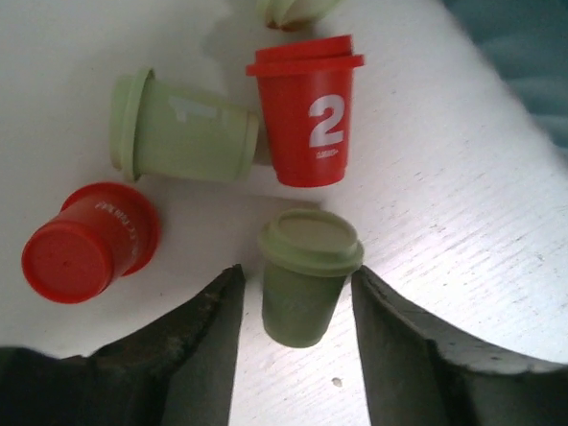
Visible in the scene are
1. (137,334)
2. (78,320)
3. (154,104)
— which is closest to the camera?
(137,334)

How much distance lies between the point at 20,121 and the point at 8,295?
0.070 meters

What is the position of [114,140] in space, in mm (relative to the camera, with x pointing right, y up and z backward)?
(-47, 20, -104)

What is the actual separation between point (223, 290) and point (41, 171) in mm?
84

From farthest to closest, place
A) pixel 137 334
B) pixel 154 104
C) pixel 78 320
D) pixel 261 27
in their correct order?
pixel 78 320, pixel 261 27, pixel 154 104, pixel 137 334

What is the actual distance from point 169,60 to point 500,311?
0.523 feet

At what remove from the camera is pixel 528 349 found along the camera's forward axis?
0.515ft

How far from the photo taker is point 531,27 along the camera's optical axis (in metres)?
0.092

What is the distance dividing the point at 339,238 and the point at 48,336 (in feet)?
0.414

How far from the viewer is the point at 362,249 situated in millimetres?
125

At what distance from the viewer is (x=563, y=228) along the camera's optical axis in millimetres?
145

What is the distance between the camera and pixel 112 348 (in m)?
0.072

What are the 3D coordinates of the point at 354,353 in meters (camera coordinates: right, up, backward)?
(0.029, -0.058, -0.156)

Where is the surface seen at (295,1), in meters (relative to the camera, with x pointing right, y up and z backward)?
(0.003, 0.058, -0.103)

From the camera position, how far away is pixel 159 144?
0.107 metres

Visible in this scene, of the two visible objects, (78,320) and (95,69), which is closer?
(95,69)

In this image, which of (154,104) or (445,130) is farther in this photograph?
(445,130)

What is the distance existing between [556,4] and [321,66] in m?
0.051

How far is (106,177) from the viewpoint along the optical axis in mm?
137

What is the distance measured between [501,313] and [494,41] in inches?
4.08

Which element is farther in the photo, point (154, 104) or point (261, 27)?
point (261, 27)

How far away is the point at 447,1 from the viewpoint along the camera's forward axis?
0.395 feet

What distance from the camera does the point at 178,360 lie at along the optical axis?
6.8 cm
